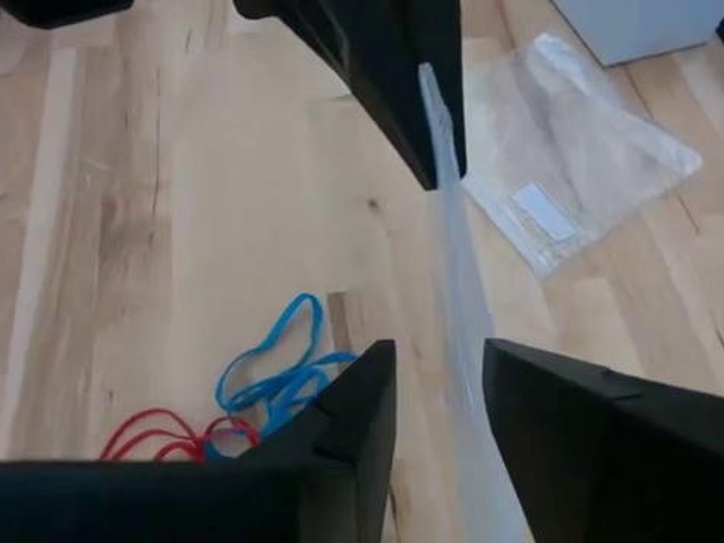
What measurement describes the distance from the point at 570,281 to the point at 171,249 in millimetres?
249

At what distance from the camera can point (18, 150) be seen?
0.340 metres

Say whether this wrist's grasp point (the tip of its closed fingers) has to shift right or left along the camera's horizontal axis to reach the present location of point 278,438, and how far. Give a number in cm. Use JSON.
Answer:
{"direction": "left", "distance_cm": 2.8}

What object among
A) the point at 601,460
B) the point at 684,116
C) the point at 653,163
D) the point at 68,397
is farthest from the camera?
the point at 684,116

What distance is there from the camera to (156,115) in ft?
1.162

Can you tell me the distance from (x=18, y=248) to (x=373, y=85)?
0.959ft

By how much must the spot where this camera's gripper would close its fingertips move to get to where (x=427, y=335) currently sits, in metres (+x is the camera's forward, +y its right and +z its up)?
(0.175, 0.021, -0.018)

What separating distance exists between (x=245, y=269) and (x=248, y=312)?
2.9 cm

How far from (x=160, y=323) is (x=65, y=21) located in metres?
0.180

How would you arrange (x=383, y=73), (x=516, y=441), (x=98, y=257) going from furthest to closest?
(x=98, y=257)
(x=383, y=73)
(x=516, y=441)

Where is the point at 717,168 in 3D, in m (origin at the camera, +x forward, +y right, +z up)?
(0.337, 0.258, 0.075)

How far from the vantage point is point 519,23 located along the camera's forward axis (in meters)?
0.400

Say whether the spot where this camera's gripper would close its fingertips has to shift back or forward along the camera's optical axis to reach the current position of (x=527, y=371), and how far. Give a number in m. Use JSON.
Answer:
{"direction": "back", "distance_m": 0.025}

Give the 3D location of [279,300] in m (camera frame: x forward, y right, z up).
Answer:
(0.293, -0.048, -0.018)

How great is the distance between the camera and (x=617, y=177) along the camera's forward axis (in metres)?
0.331

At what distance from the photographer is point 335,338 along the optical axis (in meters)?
0.283

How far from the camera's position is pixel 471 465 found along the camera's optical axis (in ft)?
0.830

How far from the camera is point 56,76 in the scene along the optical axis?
1.212ft

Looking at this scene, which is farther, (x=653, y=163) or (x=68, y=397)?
(x=653, y=163)

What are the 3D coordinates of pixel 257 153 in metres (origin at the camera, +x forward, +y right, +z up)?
(0.340, -0.071, 0.081)

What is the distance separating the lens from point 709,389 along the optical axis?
0.269 m

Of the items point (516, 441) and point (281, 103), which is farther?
point (281, 103)

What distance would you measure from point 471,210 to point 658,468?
0.913ft

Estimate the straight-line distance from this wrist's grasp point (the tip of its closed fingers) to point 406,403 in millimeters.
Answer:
168

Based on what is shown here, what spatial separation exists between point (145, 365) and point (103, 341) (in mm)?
29

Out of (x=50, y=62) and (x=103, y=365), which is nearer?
(x=103, y=365)

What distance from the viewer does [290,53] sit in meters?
0.381
